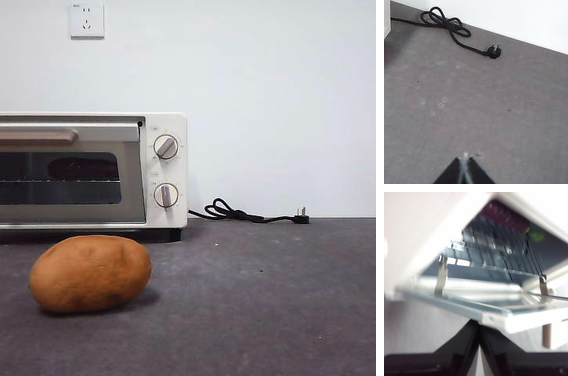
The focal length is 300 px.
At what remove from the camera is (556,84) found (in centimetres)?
80.8

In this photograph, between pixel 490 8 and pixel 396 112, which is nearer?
pixel 396 112

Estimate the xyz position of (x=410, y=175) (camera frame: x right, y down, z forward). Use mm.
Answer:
(-119, 153, 544)

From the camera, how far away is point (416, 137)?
60.2cm

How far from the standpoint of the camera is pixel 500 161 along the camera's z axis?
0.606 meters

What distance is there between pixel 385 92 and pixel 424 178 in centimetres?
22.2

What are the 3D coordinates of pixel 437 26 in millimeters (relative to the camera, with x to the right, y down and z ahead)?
(-108, -184, 862)

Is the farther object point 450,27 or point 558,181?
point 450,27

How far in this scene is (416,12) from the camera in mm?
894

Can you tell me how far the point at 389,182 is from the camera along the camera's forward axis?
0.526 meters

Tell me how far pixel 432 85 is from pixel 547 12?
1.236 ft

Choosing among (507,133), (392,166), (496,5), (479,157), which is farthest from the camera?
(496,5)

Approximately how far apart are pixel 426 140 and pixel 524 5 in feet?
1.525

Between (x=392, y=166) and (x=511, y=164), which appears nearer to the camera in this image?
(x=392, y=166)

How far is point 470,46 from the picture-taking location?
0.838 meters

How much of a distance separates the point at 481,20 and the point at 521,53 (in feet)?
0.496

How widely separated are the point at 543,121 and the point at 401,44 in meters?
0.406

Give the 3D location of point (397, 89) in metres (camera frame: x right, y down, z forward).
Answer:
(-0.175, -0.005, 0.676)

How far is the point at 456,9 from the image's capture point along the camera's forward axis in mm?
884

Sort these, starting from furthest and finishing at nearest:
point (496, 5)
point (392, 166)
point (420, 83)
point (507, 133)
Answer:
point (496, 5) > point (420, 83) > point (507, 133) > point (392, 166)

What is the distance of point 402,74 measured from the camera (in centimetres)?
71.2

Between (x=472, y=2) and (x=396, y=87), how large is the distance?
34.2 centimetres

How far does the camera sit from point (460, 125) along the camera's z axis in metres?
0.648
